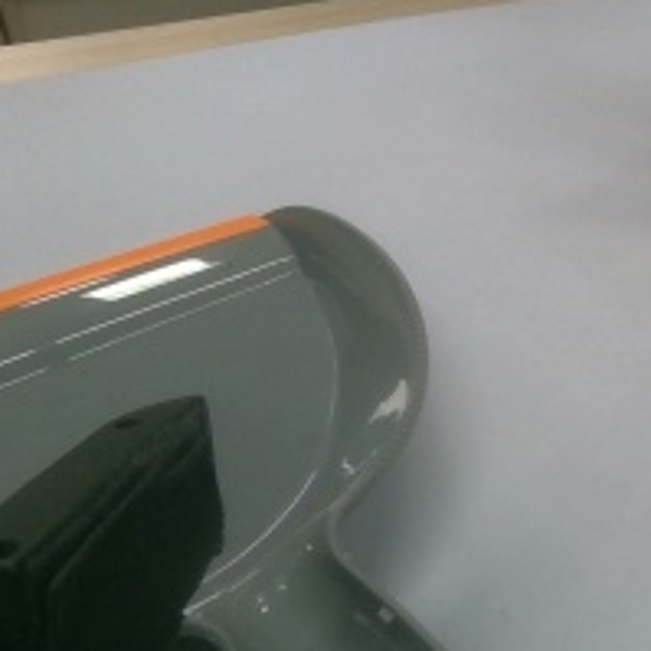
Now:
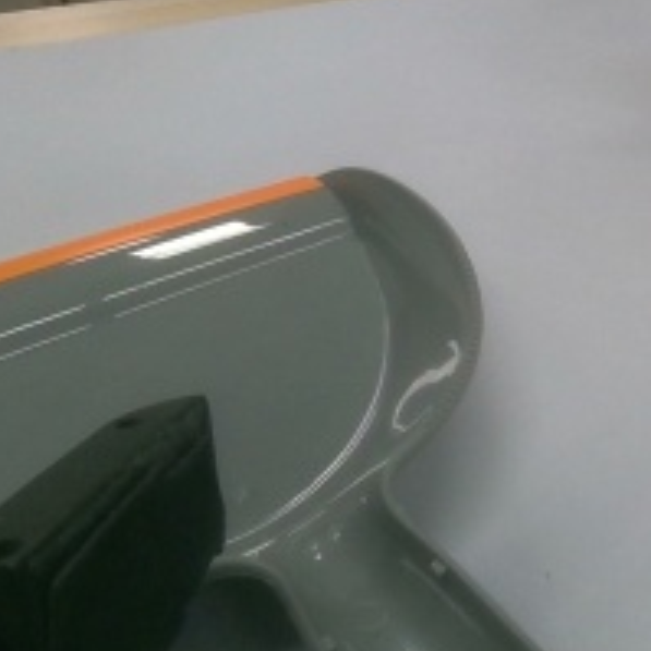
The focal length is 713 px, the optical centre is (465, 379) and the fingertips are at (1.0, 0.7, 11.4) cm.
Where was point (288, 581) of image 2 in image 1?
[232, 638]
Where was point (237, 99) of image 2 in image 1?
[185, 138]
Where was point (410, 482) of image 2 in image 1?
[356, 527]
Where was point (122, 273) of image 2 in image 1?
[75, 315]
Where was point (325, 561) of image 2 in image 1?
[271, 613]
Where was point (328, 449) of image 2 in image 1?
[278, 496]
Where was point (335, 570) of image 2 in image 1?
[281, 623]
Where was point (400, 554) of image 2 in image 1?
[347, 603]
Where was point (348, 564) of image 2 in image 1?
[294, 615]
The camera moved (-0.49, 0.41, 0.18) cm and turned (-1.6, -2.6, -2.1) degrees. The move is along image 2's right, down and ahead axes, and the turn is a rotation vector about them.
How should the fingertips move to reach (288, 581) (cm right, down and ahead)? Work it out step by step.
In image 1: (232, 638)
Lens distortion: small, but there's too little parallax to triangulate reliably
Depth by eye: about 14.9 cm
Right of the camera = (x - centre x) * depth / focal length = (288 - 465) * 14.9 / 713 = -3.7 cm
Down from the camera = (y - centre y) * depth / focal length = (581 - 379) * 14.9 / 713 = 4.2 cm
Offset = (right, down, depth) - fingertips = (-3.7, 4.2, 14.9) - (1.0, 0.7, 11.4) = (-4.7, 3.5, 3.5) cm
Between the fingers? no
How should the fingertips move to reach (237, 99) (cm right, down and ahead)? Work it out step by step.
In image 1: (185, 138)
Lens distortion: small
Without the rotation = (185, 138) rotated by (1.6, 2.6, 2.1) degrees = (228, 110)
Shift in y = 110 - 99 = 11 px
Pixels from centre = 110 - 379 = -269 px
Depth = (focal length * move down - pixels from centre * move ahead) / shift = (713 * 0.41 - (-269) * 0.18) / 11 = (292.33 - (-48.42)) / 11 = 340.75 / 11 = 31.0 cm
Right of the camera = (x - centre x) * depth / focal length = (237 - 465) * 31.0 / 713 = -9.9 cm
Down from the camera = (y - centre y) * depth / focal length = (99 - 379) * 31.0 / 713 = -12.2 cm
Offset = (right, down, depth) - fingertips = (-9.9, -12.2, 31.0) - (1.0, 0.7, 11.4) = (-10.9, -12.9, 19.6) cm
Between the fingers? no
